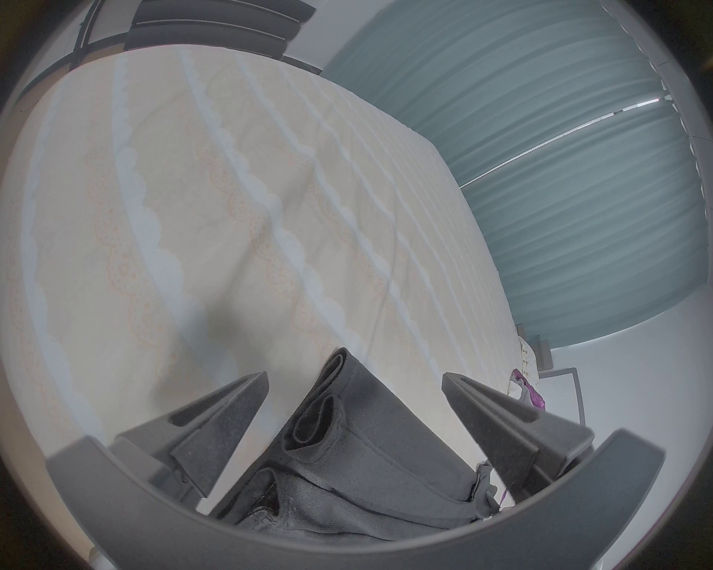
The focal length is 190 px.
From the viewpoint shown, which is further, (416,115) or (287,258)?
(416,115)

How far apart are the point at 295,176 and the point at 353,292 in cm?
11.3

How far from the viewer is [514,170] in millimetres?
913

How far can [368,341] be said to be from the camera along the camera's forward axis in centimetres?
15.5

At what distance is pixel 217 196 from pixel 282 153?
84 millimetres

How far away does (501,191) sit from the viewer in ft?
3.369

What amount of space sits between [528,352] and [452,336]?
4.454 ft

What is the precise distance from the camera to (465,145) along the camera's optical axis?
1004 millimetres

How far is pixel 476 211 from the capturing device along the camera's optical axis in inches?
46.54

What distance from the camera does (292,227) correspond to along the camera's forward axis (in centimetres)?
13.4

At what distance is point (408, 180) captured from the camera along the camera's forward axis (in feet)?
1.134

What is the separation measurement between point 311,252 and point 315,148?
0.438ft

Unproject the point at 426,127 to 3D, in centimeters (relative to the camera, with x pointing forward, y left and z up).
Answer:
(107.2, -50.0, 111.7)

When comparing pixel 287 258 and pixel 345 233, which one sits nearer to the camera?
pixel 287 258

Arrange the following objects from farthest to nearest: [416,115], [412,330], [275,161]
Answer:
[416,115] > [412,330] > [275,161]

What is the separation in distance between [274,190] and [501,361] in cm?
73.1

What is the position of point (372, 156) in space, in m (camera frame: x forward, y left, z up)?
(0.273, -0.027, 0.207)

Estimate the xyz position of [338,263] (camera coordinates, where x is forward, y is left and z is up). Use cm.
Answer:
(15.6, 1.4, 1.8)

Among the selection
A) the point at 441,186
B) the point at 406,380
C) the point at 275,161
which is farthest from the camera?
the point at 441,186

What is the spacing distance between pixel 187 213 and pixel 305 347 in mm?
109

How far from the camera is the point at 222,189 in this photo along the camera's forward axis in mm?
103

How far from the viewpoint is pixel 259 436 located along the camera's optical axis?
3.19 inches

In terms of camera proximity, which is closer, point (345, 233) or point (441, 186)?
point (345, 233)
